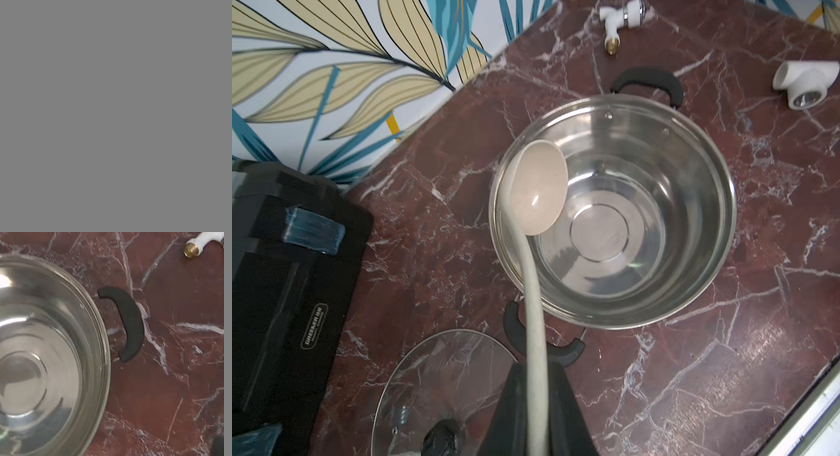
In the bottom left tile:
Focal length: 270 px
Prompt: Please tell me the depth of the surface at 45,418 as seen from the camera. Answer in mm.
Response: 394 mm

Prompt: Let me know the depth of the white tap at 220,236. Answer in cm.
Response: 47.1 cm

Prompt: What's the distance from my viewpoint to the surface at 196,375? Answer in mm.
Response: 426 mm

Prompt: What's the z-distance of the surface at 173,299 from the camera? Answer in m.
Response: 0.457 m

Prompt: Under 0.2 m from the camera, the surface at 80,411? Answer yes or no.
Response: No

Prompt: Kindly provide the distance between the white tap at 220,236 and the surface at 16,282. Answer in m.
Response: 0.346 m

